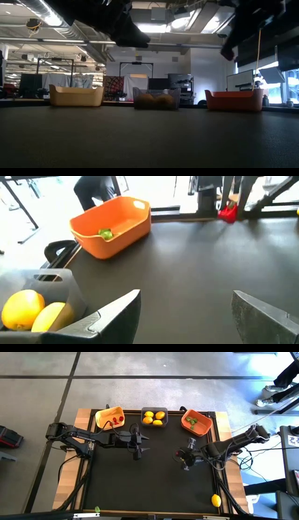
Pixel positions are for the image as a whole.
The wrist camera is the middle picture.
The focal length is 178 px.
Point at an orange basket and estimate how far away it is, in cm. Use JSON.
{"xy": [111, 225], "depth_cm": 53.7}
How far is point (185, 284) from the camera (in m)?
0.352
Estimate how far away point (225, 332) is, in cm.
27.1
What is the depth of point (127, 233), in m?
0.437
